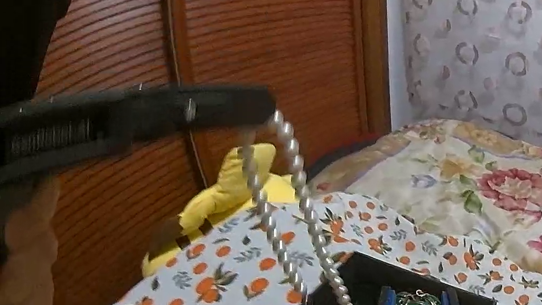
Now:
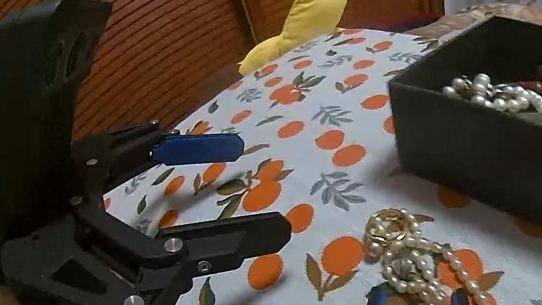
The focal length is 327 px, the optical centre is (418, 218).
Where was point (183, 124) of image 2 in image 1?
[133, 293]
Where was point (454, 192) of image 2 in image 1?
out of view
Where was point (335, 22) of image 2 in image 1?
[264, 174]
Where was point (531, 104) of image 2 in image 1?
out of view
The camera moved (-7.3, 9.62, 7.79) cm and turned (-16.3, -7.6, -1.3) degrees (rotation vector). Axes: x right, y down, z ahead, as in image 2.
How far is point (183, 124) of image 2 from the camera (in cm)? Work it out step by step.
In image 1: (133, 293)
Lens distortion: too large to triangulate
Depth by eye ≈ 26.9 cm
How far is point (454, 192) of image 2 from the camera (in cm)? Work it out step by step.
In image 1: out of view, so can't triangulate
Depth by eye ≈ 17.2 cm
